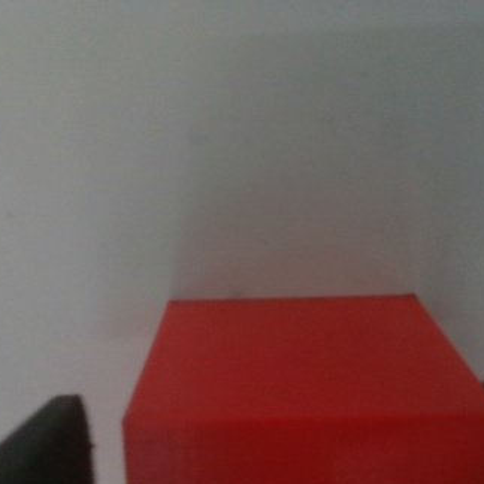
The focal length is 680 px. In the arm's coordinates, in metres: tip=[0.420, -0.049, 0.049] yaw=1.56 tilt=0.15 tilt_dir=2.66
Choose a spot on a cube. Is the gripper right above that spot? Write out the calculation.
Cube: at (309, 411)
Where the gripper would land: (286, 445)
Offset right in the picture ~ 0.002 m
Offset up in the picture ~ 0.017 m
Picture right, in the arm's axes = (cos(yaw), sin(yaw)) = (cos(1.56), sin(1.56)) = (0.011, 1.000)
Picture up, in the arm's axes = (-sin(yaw), cos(yaw)) = (-1.000, 0.011)
Move = offset right * picture right + offset up * picture up = 0.002 * (0.011, 1.000) + 0.017 * (-1.000, 0.011) = (-0.017, 0.002) m
Target = tip + move = (0.420, -0.049) + (-0.017, 0.002) = (0.403, -0.047) m
Length of the move = sqrt((-0.017)**2 + 0.002**2) = 0.017 m
Lined up (within 0.02 m)? 0.017 < 0.02, so yes
